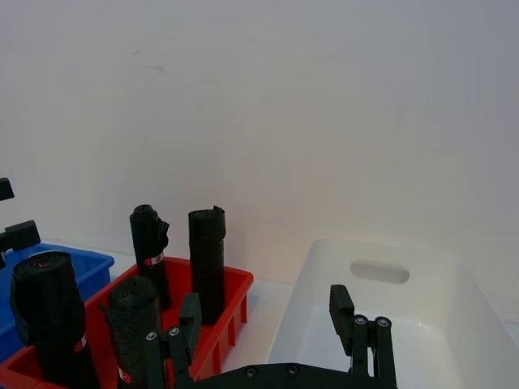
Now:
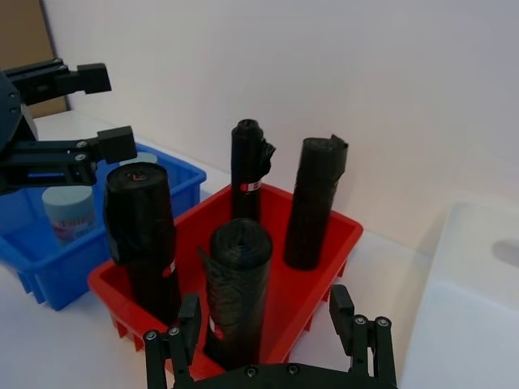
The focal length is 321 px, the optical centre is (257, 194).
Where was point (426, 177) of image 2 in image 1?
[294, 225]
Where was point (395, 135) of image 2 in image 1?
[264, 198]
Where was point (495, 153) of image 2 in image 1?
[331, 199]
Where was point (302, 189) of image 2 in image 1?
[195, 252]
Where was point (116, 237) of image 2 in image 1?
[25, 319]
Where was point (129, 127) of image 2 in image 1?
[32, 221]
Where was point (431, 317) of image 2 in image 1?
[319, 336]
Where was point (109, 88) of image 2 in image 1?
[12, 196]
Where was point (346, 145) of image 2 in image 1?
[223, 211]
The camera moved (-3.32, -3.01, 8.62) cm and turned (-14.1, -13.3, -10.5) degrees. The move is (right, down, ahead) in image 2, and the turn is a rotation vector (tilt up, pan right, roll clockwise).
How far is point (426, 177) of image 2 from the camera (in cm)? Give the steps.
In image 1: (294, 225)
Lens distortion: small
Without the rotation = (294, 225) rotated by (14.1, 13.3, 10.5) degrees = (374, 159)
Parallax in x = 374 − 426 = -52 px
Pixels from centre = 374 − 257 = 117 px
Depth = (focal length × move right − pixels from centre × move ahead) / parallax = (321 × (-3.32) − 117 × 8.62) / (-52) = (-1065.72 − 1008.54) / (-52) = -2074.26 / (-52) = 39.9 cm
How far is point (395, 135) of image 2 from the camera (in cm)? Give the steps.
In image 1: (264, 198)
Lens distortion: small
Without the rotation = (264, 198) rotated by (14.1, 13.3, 10.5) degrees = (348, 125)
Parallax in x = 348 − 395 = -47 px
Pixels from centre = 348 − 257 = 91 px
Depth = (focal length × move right − pixels from centre × move ahead) / parallax = (321 × (-3.32) − 91 × 8.62) / (-47) = (-1065.72 − 784.42) / (-47) = -1850.14 / (-47) = 39.4 cm
